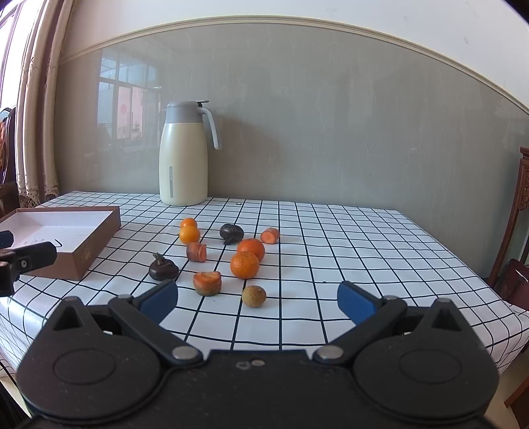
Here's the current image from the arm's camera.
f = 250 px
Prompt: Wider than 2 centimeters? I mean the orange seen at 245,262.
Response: yes

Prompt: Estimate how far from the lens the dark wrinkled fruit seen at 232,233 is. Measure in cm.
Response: 42.7 centimeters

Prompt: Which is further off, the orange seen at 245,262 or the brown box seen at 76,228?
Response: the brown box

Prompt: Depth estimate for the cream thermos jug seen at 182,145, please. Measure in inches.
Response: 22.3 inches

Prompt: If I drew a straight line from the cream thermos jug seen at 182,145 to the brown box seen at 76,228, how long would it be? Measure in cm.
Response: 32.3 centimeters

